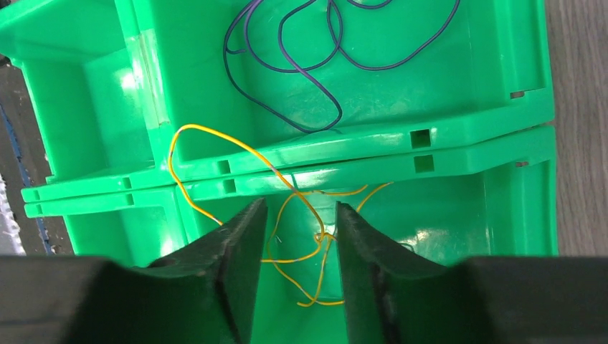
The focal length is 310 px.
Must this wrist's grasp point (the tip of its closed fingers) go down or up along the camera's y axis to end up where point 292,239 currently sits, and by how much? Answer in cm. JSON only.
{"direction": "down", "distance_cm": 3.3}

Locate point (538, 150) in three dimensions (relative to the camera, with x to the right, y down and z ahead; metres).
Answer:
(0.100, -0.010, 0.132)

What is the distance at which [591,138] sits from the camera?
6.30 inches

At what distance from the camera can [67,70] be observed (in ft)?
0.864

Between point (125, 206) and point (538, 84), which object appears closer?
point (538, 84)

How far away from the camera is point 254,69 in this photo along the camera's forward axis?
0.214 m

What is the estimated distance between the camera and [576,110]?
0.525ft

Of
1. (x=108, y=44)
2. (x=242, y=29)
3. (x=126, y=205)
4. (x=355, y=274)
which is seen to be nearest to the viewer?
(x=355, y=274)

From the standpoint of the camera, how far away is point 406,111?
0.604ft

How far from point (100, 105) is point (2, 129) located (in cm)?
15.7

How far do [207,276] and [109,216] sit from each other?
0.906 ft

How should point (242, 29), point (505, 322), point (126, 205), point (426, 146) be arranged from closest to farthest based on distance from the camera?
point (505, 322) → point (426, 146) → point (126, 205) → point (242, 29)

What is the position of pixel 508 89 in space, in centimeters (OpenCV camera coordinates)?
(8.5, -3.5, 12.9)

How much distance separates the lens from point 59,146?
0.256 m

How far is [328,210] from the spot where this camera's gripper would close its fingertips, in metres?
0.070

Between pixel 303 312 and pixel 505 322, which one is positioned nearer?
pixel 505 322

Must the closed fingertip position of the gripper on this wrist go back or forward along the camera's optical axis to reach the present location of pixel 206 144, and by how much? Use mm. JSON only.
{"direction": "forward", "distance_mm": 20}

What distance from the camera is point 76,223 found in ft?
0.859

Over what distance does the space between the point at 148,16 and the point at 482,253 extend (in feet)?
0.732

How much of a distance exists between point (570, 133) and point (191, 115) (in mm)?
201

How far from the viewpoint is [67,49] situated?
24.0 cm

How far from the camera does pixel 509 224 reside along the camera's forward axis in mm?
145

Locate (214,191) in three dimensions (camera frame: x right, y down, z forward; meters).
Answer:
(-0.045, 0.009, 0.153)

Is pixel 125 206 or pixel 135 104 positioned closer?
pixel 125 206

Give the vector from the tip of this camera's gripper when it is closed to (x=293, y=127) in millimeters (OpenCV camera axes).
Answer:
(-5, -48, 63)

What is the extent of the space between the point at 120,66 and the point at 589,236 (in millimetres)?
349
